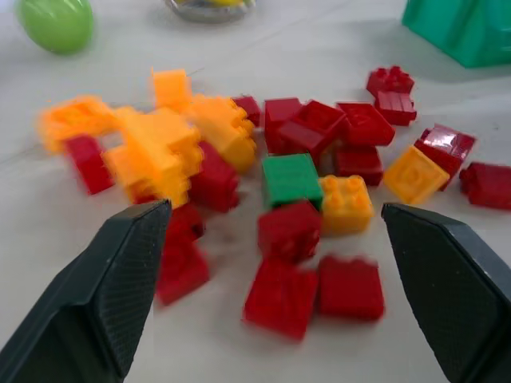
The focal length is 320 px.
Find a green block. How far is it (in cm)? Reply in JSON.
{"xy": [291, 180], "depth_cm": 19.5}
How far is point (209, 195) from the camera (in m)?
0.203
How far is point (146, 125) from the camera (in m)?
0.194
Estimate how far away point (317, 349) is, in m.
0.145
